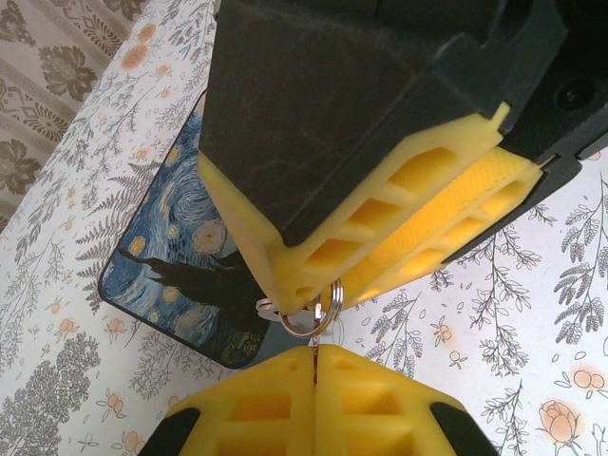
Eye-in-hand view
How far does the camera sit from the point at column 58, row 30? Roughly is fine.

About 45 cm.

What's the camera depth reading for the point at column 225, row 37? Roughly is fine.

About 7 cm.

please estimate depth for the blue box at column 161, row 257
Roughly is fine.

About 23 cm.

At what distance from the camera does the point at column 566, row 254 appear? Roughly is fine.

About 22 cm.

Along the viewing direction, how far away is the point at column 146, row 175? Roughly is fine.

About 38 cm.

Which is nearer in depth, the point at column 539, row 193 or the point at column 32, row 66?

The point at column 539, row 193.

